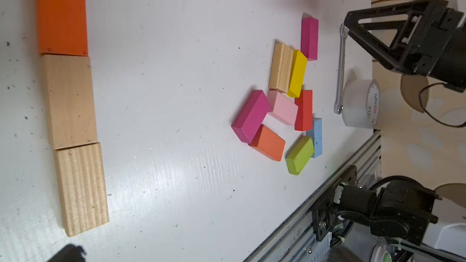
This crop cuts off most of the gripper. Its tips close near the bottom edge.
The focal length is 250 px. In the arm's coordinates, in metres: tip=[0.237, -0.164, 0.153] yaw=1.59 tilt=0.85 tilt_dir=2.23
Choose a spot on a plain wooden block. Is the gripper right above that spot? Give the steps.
Plain wooden block: at (79, 161)
Spot straight below the gripper: (94, 188)
Gap right in the picture: about -0.011 m
Gap up in the picture: about 0.020 m
Picture right, in the arm's axes = (cos(yaw), sin(yaw)) = (cos(1.59), sin(1.59)) = (-0.019, 1.000)
Picture up, in the arm's axes = (-sin(yaw), cos(yaw)) = (-1.000, -0.019)
Move = gap right * picture right + gap up * picture up = -0.011 * (-0.019, 1.000) + 0.020 * (-1.000, -0.019) = (-0.020, -0.011) m
Target = tip + move = (0.237, -0.164) + (-0.020, -0.011) = (0.217, -0.175) m
Length of the move = sqrt((-0.020)^2 + (-0.011)^2) = 0.023 m
Lined up (within 0.02 m)? 0.023 >= 0.02, so no
